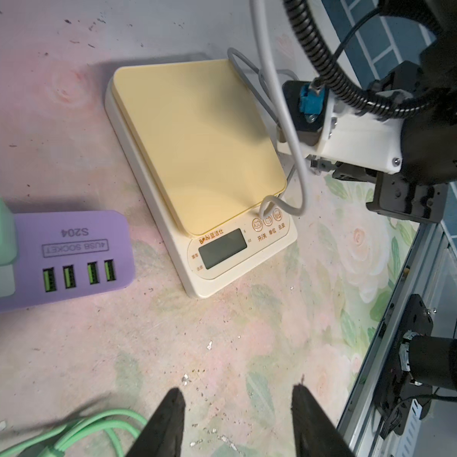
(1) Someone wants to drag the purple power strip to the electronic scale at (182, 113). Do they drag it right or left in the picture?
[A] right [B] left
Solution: A
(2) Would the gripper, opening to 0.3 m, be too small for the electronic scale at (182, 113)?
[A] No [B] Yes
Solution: A
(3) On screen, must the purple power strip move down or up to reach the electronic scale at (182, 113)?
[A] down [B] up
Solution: B
